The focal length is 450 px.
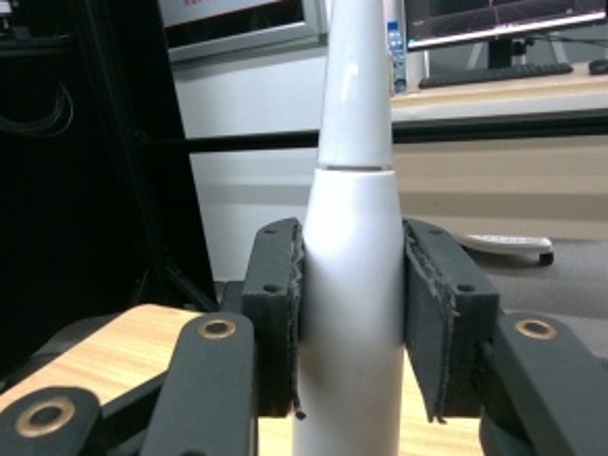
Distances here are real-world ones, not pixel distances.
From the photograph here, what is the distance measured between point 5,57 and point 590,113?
1.389m

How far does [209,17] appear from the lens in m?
1.523

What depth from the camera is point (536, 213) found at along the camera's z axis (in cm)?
119.8

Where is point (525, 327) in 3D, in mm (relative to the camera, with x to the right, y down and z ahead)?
(35, 16, 71)

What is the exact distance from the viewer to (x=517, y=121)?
0.895 m

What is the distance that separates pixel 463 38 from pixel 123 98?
43.76 inches

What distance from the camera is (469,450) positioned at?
0.320 meters

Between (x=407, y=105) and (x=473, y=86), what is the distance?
0.799 ft

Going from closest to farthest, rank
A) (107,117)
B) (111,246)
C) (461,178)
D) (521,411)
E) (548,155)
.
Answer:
(521,411), (548,155), (461,178), (107,117), (111,246)

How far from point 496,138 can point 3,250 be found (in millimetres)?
1253

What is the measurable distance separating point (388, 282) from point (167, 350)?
45.4cm

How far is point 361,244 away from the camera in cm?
9.4

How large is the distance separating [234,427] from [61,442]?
0.020 metres

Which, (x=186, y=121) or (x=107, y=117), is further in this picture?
(x=186, y=121)

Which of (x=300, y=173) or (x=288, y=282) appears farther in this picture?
(x=300, y=173)

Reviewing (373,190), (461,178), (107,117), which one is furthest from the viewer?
(107,117)

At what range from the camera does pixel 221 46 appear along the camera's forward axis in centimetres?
152.3

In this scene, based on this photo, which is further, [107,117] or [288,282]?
[107,117]

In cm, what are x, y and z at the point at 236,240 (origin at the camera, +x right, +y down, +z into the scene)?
(-25.1, 4.7, 169.3)

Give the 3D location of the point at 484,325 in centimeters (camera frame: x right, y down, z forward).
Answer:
(3.0, 1.6, 7.4)

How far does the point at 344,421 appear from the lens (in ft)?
0.326

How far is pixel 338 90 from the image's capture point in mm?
95

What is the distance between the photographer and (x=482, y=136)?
91.7cm
